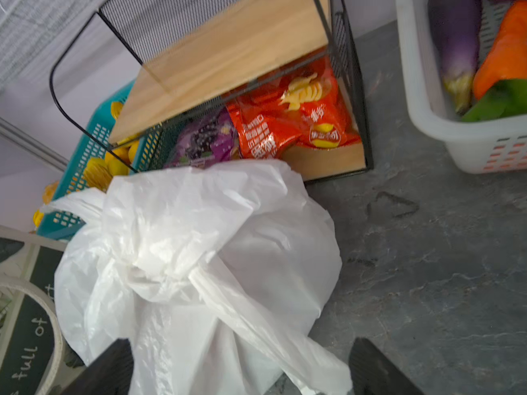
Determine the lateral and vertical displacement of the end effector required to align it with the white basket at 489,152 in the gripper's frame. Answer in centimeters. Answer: It's 19.4 centimeters right and 2.4 centimeters up in the gripper's frame.
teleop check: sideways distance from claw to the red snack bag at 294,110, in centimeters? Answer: Looks like 7.3 centimeters right.
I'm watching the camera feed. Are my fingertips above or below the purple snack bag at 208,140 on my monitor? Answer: In the photo, the fingertips are below the purple snack bag at 208,140.
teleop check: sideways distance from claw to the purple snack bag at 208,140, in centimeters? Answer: Looks like 4.2 centimeters left.
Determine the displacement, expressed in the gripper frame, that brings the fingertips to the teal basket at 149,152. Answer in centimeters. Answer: In gripper coordinates, the offset from the fingertips to the teal basket at 149,152 is 14.4 centimeters left, 4.6 centimeters down and 36.6 centimeters forward.
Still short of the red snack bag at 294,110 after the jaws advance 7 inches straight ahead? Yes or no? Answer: yes
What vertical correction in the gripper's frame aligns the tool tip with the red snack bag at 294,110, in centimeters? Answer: You'd move 2.7 centimeters up.
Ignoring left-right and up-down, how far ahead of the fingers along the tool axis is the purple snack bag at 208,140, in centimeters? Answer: I'd say 32.7 centimeters.
